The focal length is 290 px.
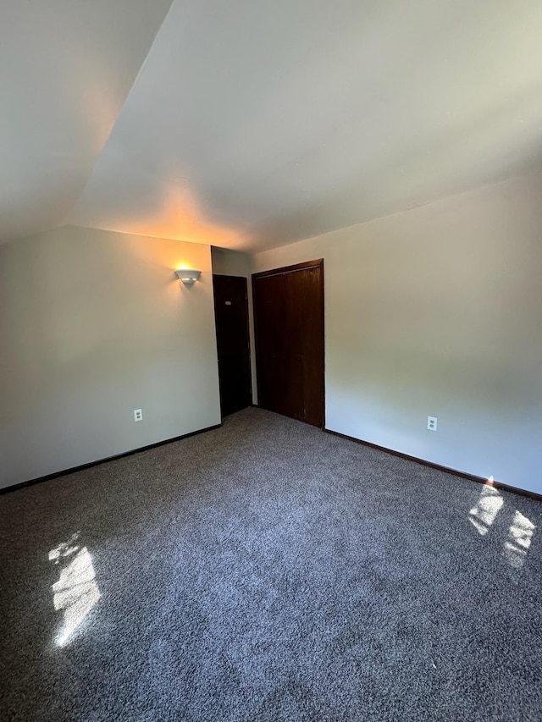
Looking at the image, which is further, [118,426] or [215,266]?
[215,266]

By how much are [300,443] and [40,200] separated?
9.74ft

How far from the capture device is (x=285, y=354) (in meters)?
3.97

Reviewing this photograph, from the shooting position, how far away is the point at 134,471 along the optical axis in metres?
2.73

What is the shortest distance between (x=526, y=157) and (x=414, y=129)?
92cm

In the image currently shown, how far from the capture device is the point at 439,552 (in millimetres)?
1700

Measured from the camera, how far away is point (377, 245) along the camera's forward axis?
2.80 meters

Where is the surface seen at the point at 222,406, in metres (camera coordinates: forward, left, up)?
(4.19, 0.70, -0.65)

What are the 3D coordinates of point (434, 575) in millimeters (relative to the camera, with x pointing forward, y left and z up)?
(1548, -867, -1138)

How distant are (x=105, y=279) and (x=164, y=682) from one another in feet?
9.43

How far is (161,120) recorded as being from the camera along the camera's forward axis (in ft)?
4.12

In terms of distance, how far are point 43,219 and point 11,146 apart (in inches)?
45.9

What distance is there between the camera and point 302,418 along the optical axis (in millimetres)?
3879

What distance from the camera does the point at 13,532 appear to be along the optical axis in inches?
77.5

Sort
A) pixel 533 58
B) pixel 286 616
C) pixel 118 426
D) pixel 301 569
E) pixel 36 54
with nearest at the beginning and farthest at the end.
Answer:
1. pixel 36 54
2. pixel 533 58
3. pixel 286 616
4. pixel 301 569
5. pixel 118 426

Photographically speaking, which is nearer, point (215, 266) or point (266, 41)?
point (266, 41)

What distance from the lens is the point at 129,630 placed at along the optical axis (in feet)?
4.31

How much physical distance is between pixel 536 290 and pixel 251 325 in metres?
3.20

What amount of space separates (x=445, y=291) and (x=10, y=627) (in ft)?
11.0

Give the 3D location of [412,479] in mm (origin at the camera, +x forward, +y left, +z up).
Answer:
(2461, -1186, -997)

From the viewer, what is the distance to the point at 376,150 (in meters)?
1.58

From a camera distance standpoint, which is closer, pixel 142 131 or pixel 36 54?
pixel 36 54

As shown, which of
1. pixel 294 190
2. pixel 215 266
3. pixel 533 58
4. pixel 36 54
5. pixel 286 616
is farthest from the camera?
pixel 215 266
